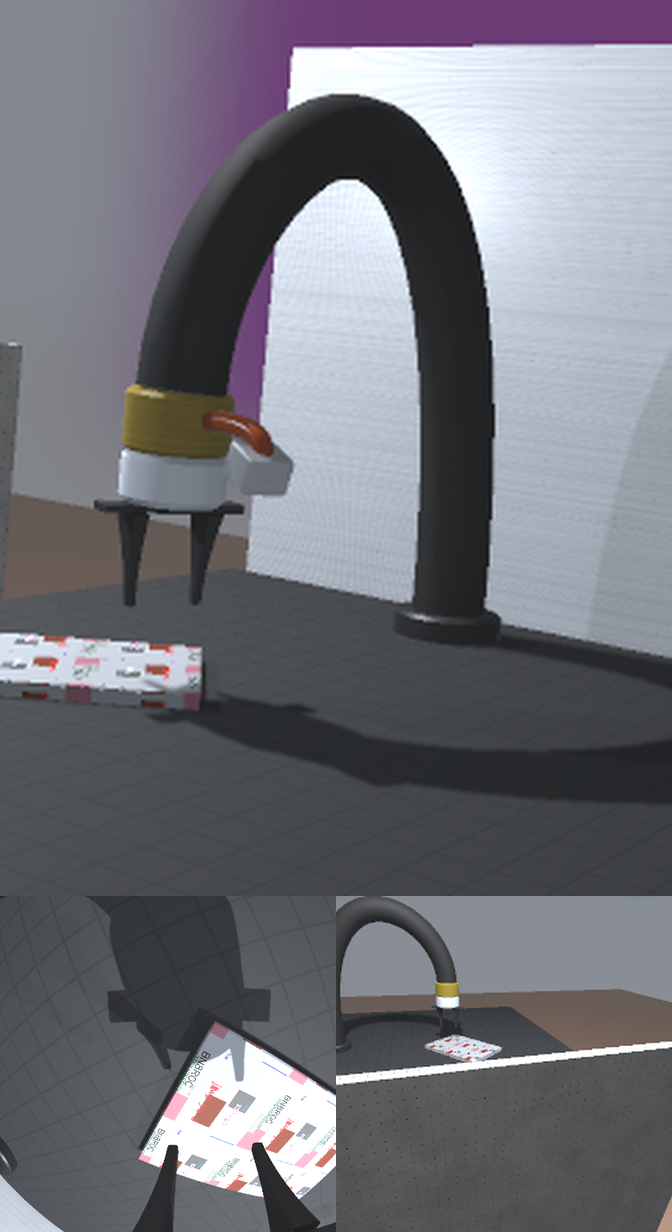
the book at column 250, row 1110 distance to camera:
151 millimeters
depth to the surface at column 103, row 1057:
162 millimeters
the surface at column 180, row 1221 distance from viewpoint:
240 millimeters
estimated depth of the surface at column 190, row 1213:
229 millimeters
larger camera distance the surface at column 55, row 914 or the surface at column 320, row 915:
the surface at column 55, row 914
